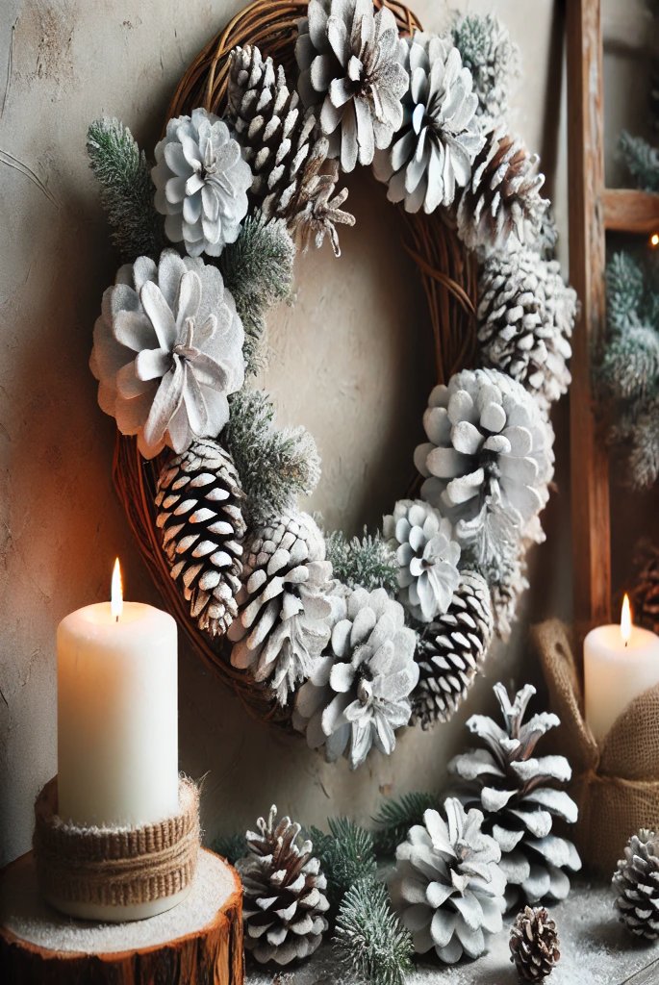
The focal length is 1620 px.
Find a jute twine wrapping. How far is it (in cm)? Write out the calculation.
Position in the image: (115, 854)
Endpoints: (37, 858), (198, 850)
Span in the image = √((198 − 37)² + (858 − 850)²) = 161 px
Real span ≈ 8.7 cm
Depth = focal length × real span ÷ span in the image = 1620 × 8.7 ÷ 161 = 87.5 cm
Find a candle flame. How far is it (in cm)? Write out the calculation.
Position in the image: (116, 592)
Endpoints: (117, 558), (117, 621)
Span in the image = 621 − 558 = 63 px
Real span ≈ 3.5 cm
Depth = focal length × real span ÷ span in the image = 1620 × 3.5 ÷ 63 = 90.0 cm
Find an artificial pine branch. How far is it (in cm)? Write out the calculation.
Position in the image: (257, 276)
Endpoints: (247, 370), (263, 216)
Span in the image = √((263 − 247)² + (370 − 216)²) = 155 px
Real span ≈ 9.2 cm
Depth = focal length × real span ÷ span in the image = 1620 × 9.2 ÷ 155 = 96.2 cm
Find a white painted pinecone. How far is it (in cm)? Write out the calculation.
Position in the image: (521, 797)
Endpoints: (495, 686), (544, 896)
Span in the image = √((544 − 495)² + (896 − 686)²) = 216 px
Real span ≈ 14.4 cm
Depth = focal length × real span ÷ span in the image = 1620 × 14.4 ÷ 216 = 108.0 cm
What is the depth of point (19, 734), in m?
0.960
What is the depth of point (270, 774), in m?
1.086
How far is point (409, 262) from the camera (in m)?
1.127
